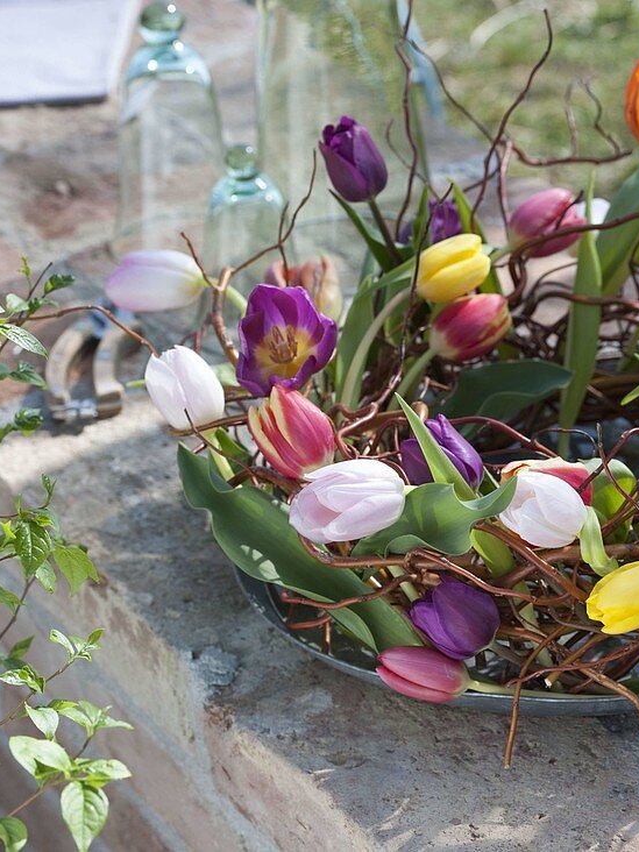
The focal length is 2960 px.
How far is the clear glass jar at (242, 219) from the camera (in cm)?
215.1
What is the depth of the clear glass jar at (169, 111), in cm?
229.3
